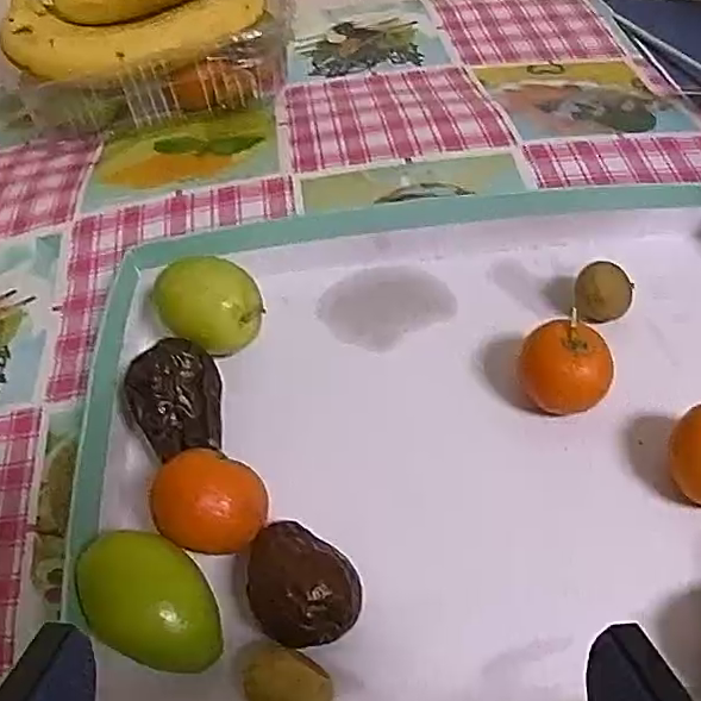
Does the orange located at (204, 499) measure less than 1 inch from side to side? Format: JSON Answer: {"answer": false}
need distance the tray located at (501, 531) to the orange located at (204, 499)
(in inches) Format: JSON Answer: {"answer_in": 4}
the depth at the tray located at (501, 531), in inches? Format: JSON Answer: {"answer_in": 10}
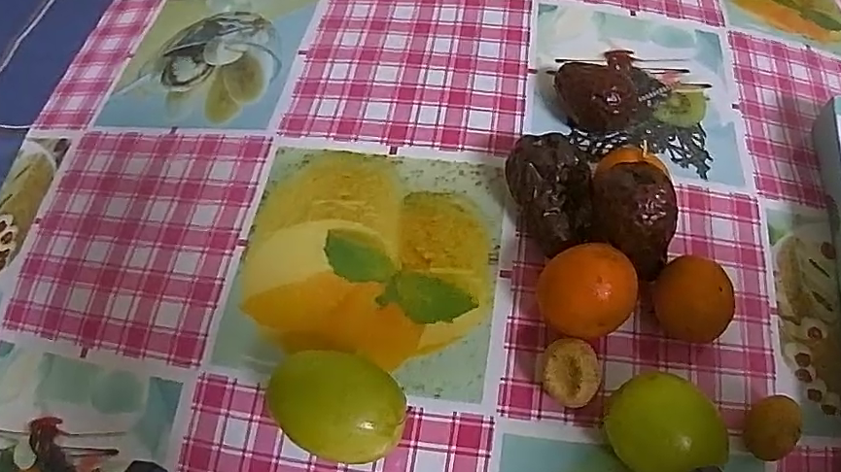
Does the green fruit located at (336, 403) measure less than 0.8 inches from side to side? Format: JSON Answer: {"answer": false}
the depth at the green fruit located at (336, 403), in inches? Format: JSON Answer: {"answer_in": 8}
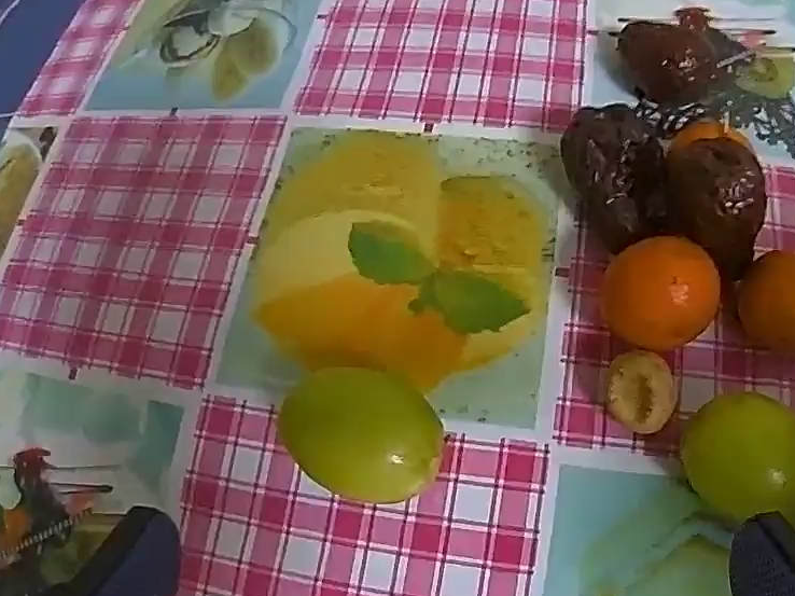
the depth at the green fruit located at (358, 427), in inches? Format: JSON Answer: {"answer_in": 7}
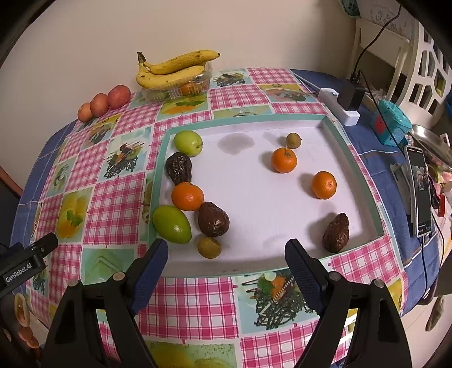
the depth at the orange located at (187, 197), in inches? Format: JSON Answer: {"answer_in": 8}
